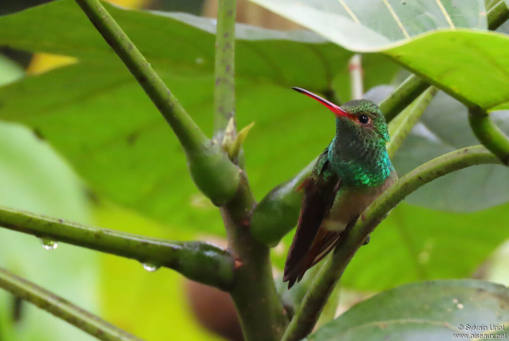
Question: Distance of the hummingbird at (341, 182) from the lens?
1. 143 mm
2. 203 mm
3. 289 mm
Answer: 3

